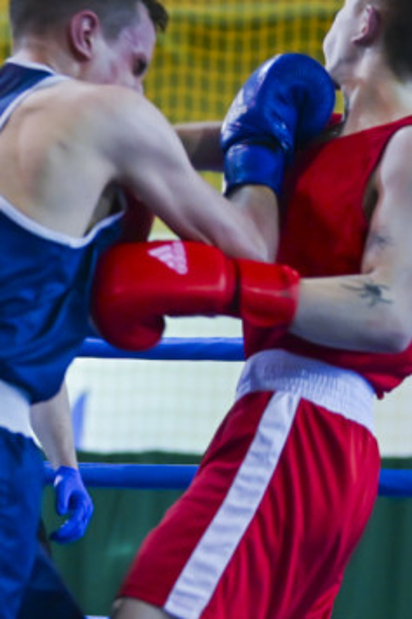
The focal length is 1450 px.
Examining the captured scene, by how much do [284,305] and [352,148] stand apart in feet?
1.15

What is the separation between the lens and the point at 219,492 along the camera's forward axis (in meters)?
1.98

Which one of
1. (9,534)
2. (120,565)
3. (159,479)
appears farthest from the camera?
(120,565)

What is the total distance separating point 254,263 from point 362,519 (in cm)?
42

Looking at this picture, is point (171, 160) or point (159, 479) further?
point (159, 479)

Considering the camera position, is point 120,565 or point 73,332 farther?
point 120,565

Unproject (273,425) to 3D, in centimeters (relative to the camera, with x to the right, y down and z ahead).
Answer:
(9, 16, 202)

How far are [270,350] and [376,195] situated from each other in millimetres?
272

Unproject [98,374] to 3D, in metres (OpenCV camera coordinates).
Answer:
(-0.84, 0.51, 11.28)

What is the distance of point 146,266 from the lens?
74.3 inches

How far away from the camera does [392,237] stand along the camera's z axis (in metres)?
2.03

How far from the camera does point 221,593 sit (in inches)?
74.5

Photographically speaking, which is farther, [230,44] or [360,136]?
[230,44]

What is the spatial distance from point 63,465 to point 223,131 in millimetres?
735

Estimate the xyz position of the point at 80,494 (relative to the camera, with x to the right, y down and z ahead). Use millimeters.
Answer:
(-220, 325, 2546)

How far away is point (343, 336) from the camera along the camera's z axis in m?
1.96

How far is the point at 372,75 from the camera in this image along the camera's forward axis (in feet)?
7.33

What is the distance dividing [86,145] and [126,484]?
3.66ft

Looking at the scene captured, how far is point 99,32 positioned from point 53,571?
2.51ft

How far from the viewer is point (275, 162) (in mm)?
2093

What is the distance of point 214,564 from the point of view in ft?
6.25

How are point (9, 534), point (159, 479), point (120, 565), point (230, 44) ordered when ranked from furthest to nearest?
point (230, 44)
point (120, 565)
point (159, 479)
point (9, 534)

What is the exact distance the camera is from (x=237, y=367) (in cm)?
1116
